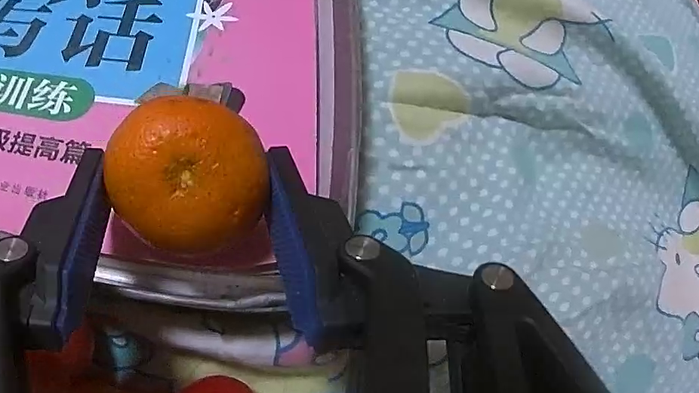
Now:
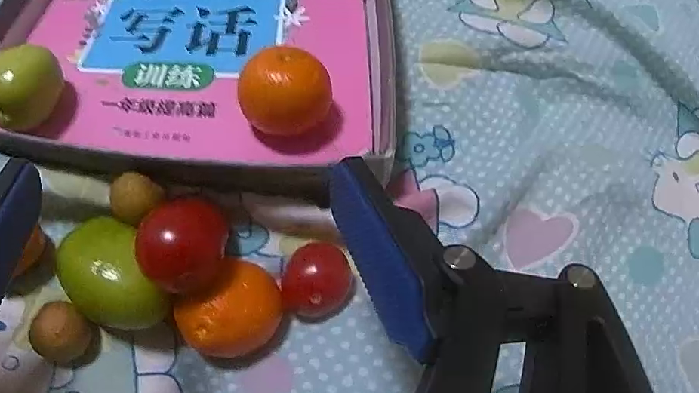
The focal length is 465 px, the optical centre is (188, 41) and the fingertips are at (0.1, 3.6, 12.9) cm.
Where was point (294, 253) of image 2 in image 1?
[186, 387]
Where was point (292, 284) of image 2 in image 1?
out of view
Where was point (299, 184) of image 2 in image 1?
[192, 296]
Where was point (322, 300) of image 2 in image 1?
out of view
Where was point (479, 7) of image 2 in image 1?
[472, 23]
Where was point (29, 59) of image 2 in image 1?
out of view
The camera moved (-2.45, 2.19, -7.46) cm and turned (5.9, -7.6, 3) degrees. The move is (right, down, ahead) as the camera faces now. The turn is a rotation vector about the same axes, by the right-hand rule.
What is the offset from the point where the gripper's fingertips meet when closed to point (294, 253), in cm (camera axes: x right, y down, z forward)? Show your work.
Match in image 1: (186, 387)
Lens distortion: too large to triangulate
Estimated depth ≈ 17.3 cm
Right of the camera ≈ 4.3 cm
Down from the camera ≈ 8.7 cm
From the fingertips = (right, down, depth) - fingertips = (4.3, 8.7, 17.3) - (0.1, 3.6, 12.9) = (4.2, 5.1, 4.4) cm
Between the fingers? no
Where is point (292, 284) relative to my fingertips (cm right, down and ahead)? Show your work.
Match in image 1: out of view, so can't triangulate
Estimated depth ≈ 15.0 cm
Right of the camera ≈ 3.8 cm
Down from the camera ≈ 8.9 cm
From the fingertips = (right, down, depth) - fingertips = (3.8, 8.9, 15.0) - (0.1, 3.6, 12.9) = (3.7, 5.3, 2.1) cm
Between the fingers? no
